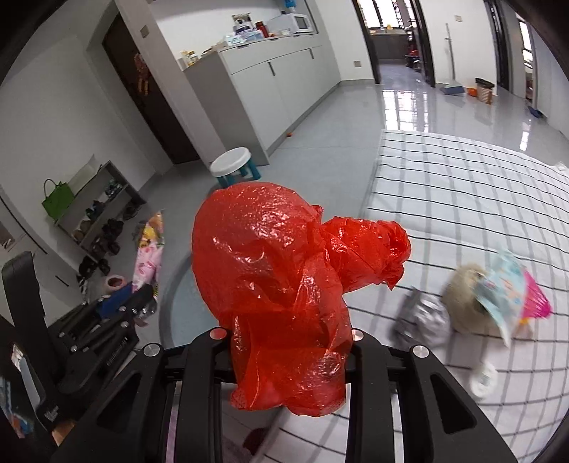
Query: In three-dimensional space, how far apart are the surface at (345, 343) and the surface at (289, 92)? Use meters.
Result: 1.82 metres
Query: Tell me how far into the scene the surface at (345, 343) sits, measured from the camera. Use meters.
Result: 0.08 metres
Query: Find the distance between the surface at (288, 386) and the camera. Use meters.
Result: 0.06 metres
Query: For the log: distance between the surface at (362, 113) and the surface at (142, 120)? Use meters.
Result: 2.26 metres
